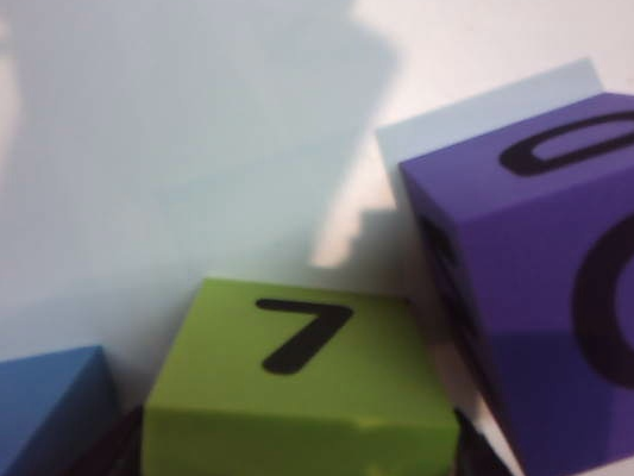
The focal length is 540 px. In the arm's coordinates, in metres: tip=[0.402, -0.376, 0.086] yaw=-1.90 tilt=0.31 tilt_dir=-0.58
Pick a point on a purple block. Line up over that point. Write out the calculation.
Purple block: pixel (571, 220)
Where the gripper would land: (297, 429)
Error right in the image ≈ 0.040 m
Error up in the image ≈ 0.040 m
Image right, in the arm's axes = (cos(yaw), sin(yaw)) = (cos(-1.90), sin(-1.90)) = (-0.323, -0.946)
Image up, in the arm's axes = (-sin(yaw), cos(yaw)) = (0.946, -0.323)
Move = error right × image right + error up × image up = 0.040 × (-0.323, -0.946) + 0.040 × (0.946, -0.323) = (0.025, -0.051) m
Target = tip + move = (0.402, -0.376) + (0.025, -0.051) = (0.427, -0.427) m
Length of the move = √(0.025² + (-0.051)²) = 0.057 m
Lined up before the move (within 0.02 m)? 0.057 ≥ 0.02, so no
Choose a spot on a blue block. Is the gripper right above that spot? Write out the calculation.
Blue block: pixel (35, 411)
Where the gripper would land: (297, 429)
Error right in the image ≈ -0.052 m
Error up in the image ≈ -0.005 m, after correcting for the viewing angle (in raw pixels, the point is above the landing spot)
Image right, in the arm's axes = (cos(yaw), sin(yaw)) = (cos(-1.90), sin(-1.90)) = (-0.323, -0.946)
Image up, in the arm's axes = (-sin(yaw), cos(yaw)) = (0.946, -0.323)
Move = error right × image right + error up × image up = -0.052 × (-0.323, -0.946) + (-0.005) × (0.946, -0.323) = (0.012, 0.051) m
Target = tip + move = (0.402, -0.376) + (0.012, 0.051) = (0.414, -0.325) m
Length of the move = √(0.012² + 0.051²) = 0.052 m
Lined up (within 0.02 m)? 0.052 ≥ 0.02, so no
